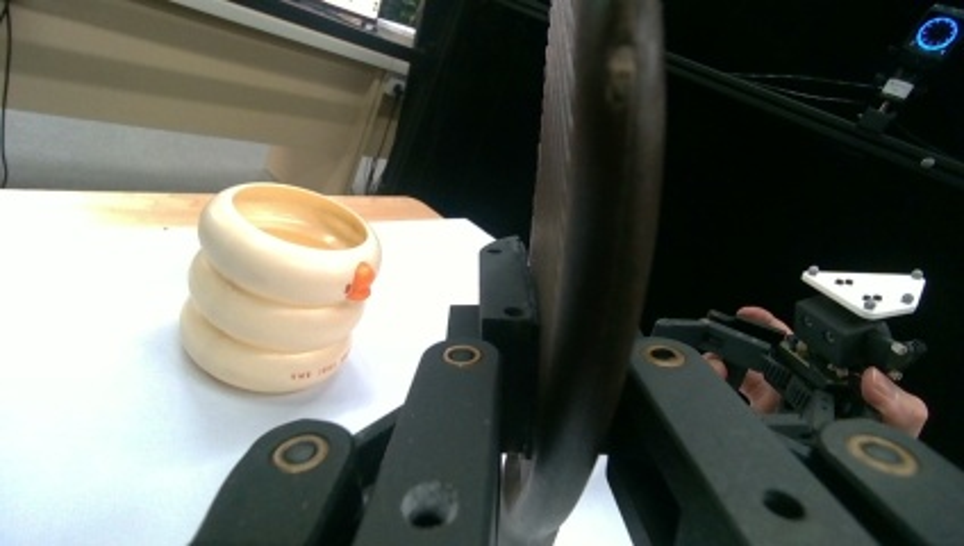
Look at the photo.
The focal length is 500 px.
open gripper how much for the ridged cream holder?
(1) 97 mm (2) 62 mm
(1) 97 mm
